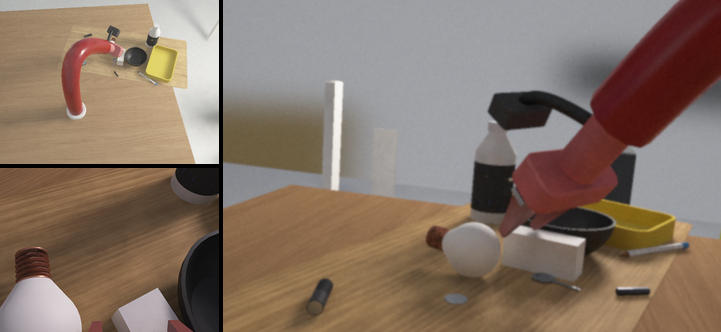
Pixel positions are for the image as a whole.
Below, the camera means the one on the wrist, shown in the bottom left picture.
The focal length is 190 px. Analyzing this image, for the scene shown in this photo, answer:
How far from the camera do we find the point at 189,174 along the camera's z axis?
0.699 ft

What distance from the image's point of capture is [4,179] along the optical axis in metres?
0.223

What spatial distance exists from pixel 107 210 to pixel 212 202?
13.8cm

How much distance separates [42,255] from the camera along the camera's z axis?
142mm

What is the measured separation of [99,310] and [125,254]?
6.2 cm

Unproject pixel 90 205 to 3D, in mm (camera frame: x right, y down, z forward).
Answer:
(-22, -53, 218)

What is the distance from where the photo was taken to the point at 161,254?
196mm

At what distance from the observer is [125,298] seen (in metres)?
0.169

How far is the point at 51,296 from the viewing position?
115 millimetres

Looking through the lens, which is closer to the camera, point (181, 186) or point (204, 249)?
point (204, 249)

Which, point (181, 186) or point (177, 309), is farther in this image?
point (181, 186)

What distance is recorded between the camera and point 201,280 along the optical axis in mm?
182

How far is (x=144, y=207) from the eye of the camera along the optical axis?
0.225 m

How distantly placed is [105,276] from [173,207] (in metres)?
0.124

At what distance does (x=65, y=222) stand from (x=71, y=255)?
4.1cm

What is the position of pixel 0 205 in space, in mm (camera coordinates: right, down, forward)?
(-122, -51, 203)
